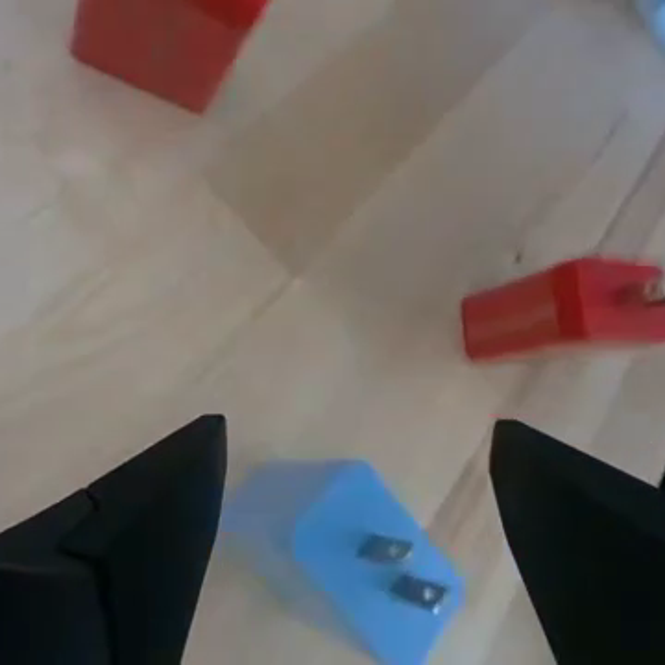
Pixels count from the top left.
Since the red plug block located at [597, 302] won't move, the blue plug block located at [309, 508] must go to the right in the image to meet it.
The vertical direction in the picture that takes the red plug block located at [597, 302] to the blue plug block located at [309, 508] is down.
